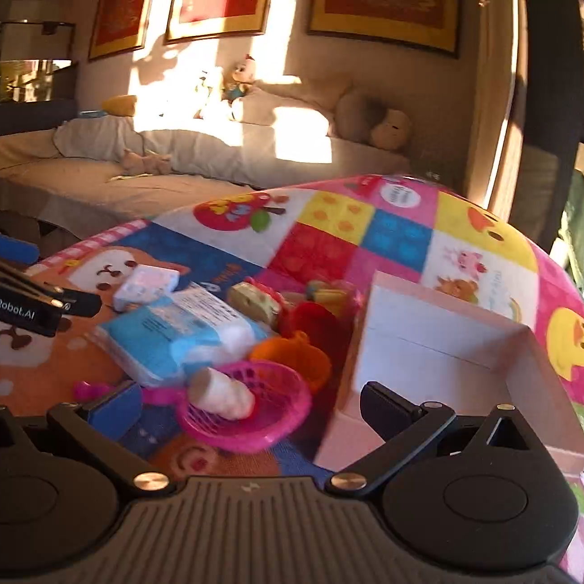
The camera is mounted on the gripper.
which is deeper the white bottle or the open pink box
The open pink box.
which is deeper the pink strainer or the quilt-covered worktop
The quilt-covered worktop.
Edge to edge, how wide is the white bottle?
1.0 inches.
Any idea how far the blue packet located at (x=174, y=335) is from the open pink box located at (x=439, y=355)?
10.5 inches.
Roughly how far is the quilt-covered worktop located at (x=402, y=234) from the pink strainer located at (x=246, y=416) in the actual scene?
15.0 inches.
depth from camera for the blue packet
8.7 inches.
